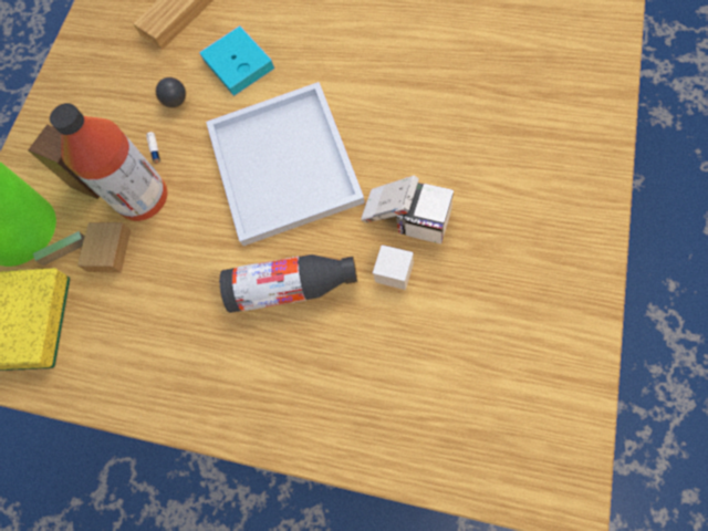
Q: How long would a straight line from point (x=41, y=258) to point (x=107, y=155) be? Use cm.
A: 18.6
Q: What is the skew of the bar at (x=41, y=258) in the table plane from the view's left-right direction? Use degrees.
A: 27
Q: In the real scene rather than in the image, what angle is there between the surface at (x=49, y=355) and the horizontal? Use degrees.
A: 89
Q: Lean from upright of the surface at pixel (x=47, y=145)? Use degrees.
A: 90
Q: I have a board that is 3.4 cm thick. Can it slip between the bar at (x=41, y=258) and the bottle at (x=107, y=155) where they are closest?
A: Yep.
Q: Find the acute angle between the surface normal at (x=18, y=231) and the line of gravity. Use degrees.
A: 89
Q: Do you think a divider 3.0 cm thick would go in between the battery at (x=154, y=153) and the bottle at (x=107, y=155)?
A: Nope.
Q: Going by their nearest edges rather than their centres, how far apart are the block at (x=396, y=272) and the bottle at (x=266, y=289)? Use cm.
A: 1.9
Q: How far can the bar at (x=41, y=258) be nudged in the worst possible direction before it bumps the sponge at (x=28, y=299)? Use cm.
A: 1.7
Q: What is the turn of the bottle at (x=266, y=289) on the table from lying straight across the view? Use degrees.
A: 8
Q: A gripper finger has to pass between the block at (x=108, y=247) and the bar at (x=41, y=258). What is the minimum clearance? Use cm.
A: 0.8
